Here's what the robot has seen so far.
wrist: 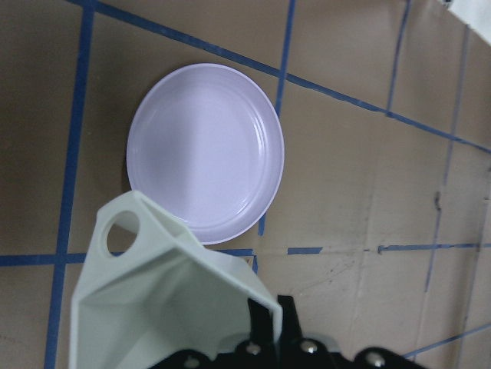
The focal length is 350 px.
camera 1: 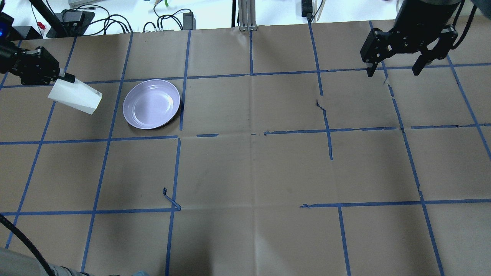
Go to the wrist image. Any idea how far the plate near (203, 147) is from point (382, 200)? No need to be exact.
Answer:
37cm.
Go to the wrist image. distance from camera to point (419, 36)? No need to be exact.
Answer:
63cm.
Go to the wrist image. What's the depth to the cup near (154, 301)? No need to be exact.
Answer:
18cm.
